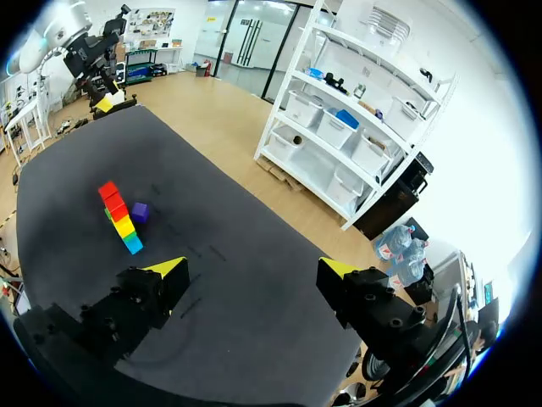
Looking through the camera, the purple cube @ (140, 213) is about 0.307 metres away.
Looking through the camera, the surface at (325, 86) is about 1.054 metres away.
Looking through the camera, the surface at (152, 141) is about 0.492 metres away.
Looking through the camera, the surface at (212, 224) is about 0.382 metres away.
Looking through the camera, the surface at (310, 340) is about 0.267 metres away.
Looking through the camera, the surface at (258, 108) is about 2.645 metres away.
